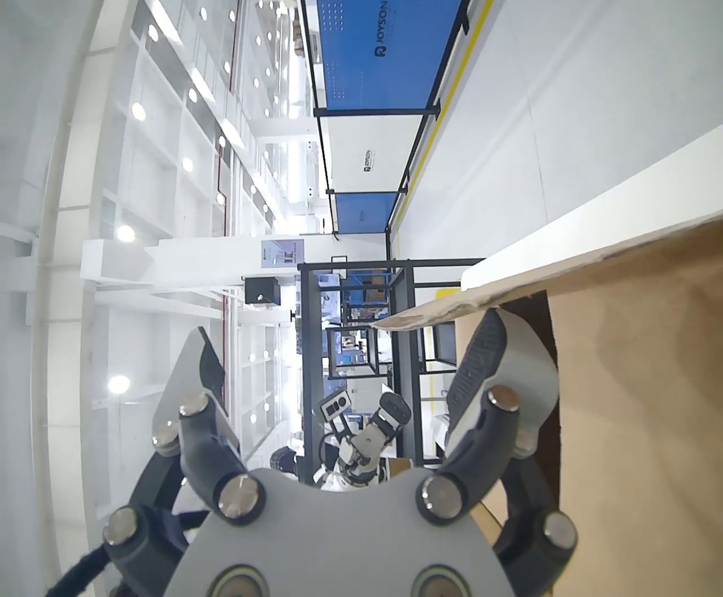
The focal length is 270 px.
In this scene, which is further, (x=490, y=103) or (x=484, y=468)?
(x=490, y=103)

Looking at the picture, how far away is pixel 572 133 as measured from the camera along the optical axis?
1038mm

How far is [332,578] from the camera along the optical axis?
4.6cm

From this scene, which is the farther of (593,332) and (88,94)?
(88,94)

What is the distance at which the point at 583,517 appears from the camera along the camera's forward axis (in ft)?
0.471

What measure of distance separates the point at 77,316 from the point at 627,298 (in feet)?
13.331

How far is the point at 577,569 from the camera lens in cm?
14.5

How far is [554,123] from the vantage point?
1.132 meters

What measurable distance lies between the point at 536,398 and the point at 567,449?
129mm

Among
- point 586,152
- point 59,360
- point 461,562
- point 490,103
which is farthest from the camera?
point 59,360

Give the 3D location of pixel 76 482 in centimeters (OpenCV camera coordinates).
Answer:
(-288.6, 185.3, 264.1)

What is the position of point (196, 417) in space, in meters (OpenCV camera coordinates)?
(-0.043, 0.032, 0.075)

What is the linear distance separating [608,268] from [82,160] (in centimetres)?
436.5

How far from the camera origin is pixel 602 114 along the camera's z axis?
89.4cm

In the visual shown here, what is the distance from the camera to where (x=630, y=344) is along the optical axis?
0.117m

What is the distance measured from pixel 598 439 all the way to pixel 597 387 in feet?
0.089

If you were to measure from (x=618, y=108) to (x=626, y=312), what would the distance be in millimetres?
1257

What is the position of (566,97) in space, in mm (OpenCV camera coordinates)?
(901, -872, 1046)

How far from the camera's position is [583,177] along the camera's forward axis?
100.5 centimetres

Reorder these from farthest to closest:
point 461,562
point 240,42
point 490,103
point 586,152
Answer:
point 240,42, point 490,103, point 586,152, point 461,562

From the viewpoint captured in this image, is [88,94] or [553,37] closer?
[553,37]

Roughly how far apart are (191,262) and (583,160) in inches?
163.55

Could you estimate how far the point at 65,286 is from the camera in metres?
2.778
